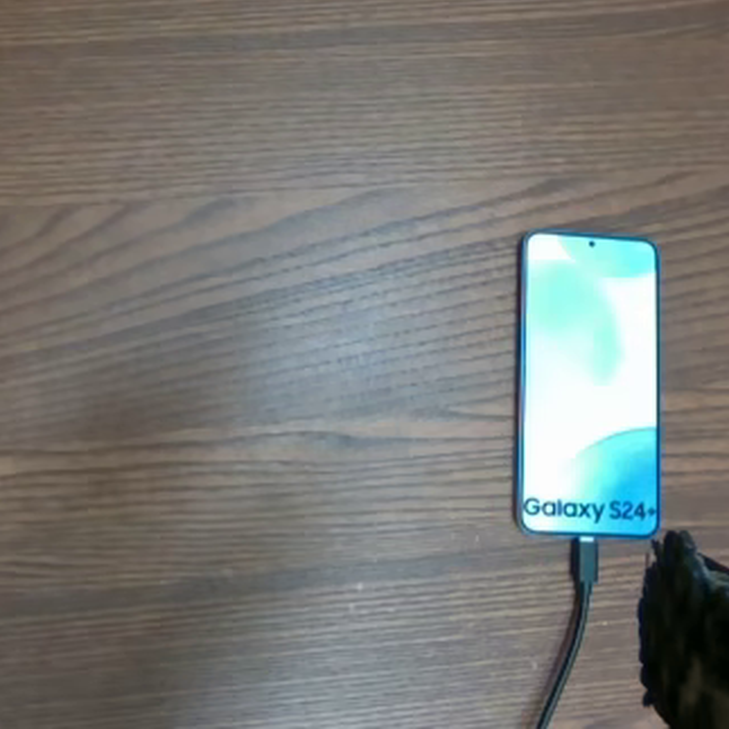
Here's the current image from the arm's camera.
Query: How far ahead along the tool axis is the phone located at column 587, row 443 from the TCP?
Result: 9.6 inches
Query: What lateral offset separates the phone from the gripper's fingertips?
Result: 5.7 inches right
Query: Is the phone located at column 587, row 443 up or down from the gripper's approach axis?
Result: down
